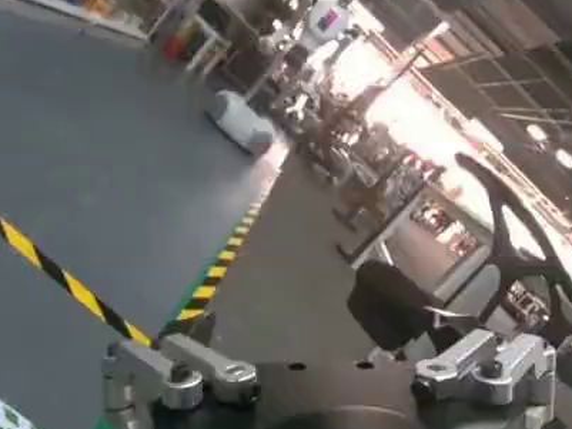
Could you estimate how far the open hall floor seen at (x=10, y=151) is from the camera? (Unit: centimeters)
approx. 125.2 cm

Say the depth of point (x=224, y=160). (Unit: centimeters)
approx. 283.8 cm

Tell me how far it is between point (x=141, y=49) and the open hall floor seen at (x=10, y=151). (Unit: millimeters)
approx. 2530 mm

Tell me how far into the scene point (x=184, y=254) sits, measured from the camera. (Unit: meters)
approx. 1.548 m

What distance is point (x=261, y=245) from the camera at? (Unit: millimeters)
approx. 2186 mm

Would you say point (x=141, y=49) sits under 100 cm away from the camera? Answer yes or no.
no

